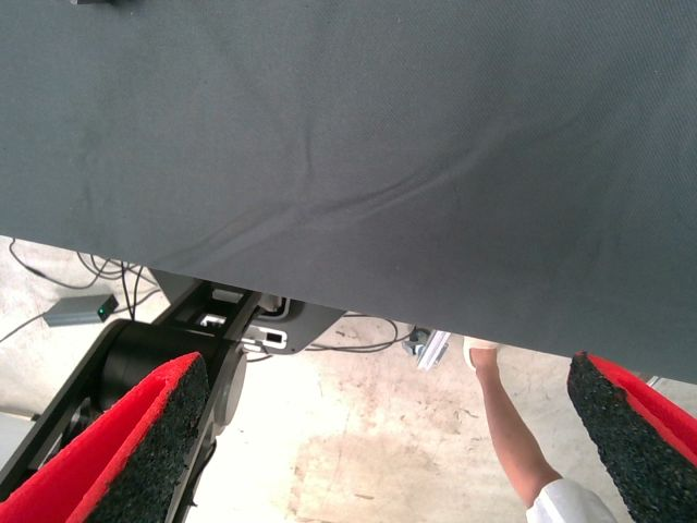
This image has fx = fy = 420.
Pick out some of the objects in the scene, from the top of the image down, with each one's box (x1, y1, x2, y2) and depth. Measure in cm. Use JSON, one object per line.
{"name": "black object", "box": [0, 0, 697, 381], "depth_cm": 20.6}
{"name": "black object", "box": [8, 238, 109, 290], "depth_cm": 142.0}
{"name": "black object", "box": [150, 269, 345, 355], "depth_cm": 103.8}
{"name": "black object", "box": [0, 281, 260, 523], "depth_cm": 54.7}
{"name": "black object", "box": [44, 294, 119, 327], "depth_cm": 145.4}

